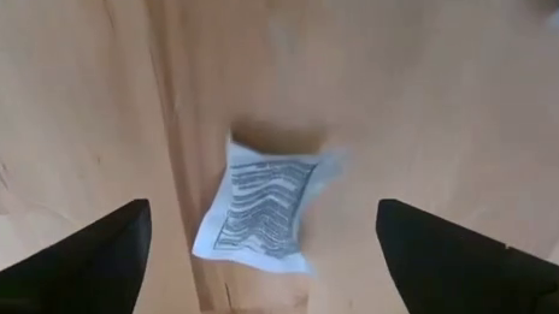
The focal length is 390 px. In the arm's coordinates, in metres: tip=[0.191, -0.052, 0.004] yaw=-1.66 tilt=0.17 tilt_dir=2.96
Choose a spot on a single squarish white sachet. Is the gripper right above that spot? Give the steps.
Single squarish white sachet: pixel (259, 207)
Where the gripper would land: (266, 185)
Offset right in the image ~ -0.002 m
Offset up in the image ~ -0.009 m
Image right, in the arm's axes = (cos(yaw), sin(yaw)) = (cos(-1.66), sin(-1.66)) = (-0.089, -0.996)
Image up, in the arm's axes = (-sin(yaw), cos(yaw)) = (0.996, -0.089)
Move = offset right * image right + offset up * image up = -0.002 * (-0.089, -0.996) + (-0.009) * (0.996, -0.089) = (-0.009, 0.003) m
Target = tip + move = (0.191, -0.052) + (-0.009, 0.003) = (0.182, -0.049) m
Length of the move = sqrt((-0.009)**2 + 0.003**2) = 0.009 m
Lined up (within 0.02 m)? 0.009 < 0.02, so yes
